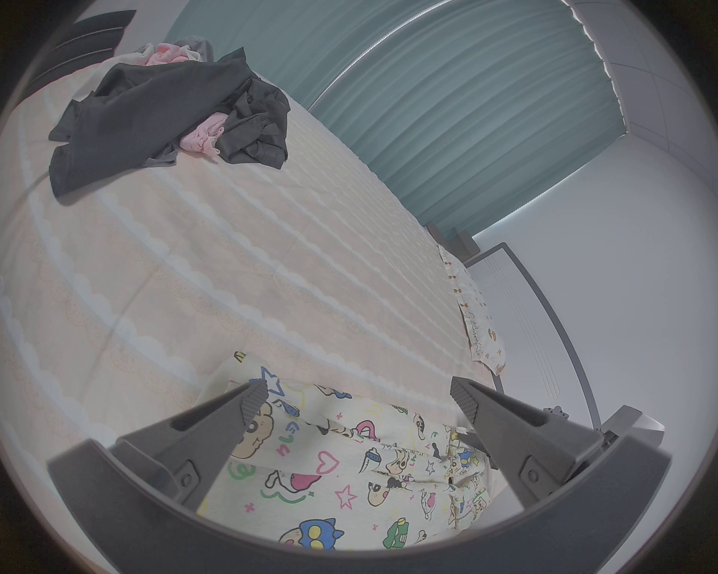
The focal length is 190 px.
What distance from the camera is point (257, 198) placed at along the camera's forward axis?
26.1 cm

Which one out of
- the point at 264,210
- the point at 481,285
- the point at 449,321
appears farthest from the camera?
the point at 481,285

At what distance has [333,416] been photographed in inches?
7.19

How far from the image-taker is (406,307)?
1.455ft

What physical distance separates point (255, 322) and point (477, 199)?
5.925 feet

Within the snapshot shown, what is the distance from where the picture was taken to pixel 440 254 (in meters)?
1.119

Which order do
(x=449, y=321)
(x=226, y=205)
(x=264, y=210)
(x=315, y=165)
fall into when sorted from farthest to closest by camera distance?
(x=449, y=321) → (x=315, y=165) → (x=264, y=210) → (x=226, y=205)

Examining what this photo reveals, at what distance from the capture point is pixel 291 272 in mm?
247

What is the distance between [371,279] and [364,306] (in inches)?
3.20

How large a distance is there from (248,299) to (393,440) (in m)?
0.255

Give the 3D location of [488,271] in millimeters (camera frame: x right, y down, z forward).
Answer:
(972, -117, 1269)

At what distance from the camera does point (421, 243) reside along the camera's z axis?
0.936 meters

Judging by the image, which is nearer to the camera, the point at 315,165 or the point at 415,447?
the point at 415,447

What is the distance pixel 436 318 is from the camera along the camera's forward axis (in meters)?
0.573

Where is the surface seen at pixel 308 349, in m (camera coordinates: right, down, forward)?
(-0.054, 0.069, 0.206)

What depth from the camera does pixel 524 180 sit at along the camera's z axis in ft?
3.818

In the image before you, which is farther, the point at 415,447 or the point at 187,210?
the point at 415,447

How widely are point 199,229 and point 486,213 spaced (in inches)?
76.26

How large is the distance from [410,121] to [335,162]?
87.2 centimetres

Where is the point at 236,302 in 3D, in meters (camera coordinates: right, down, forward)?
(-0.120, 0.016, 0.174)

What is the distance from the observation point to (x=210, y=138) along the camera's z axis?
0.648 ft

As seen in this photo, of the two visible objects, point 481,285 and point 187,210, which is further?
point 481,285

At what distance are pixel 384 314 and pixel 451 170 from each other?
1432 millimetres
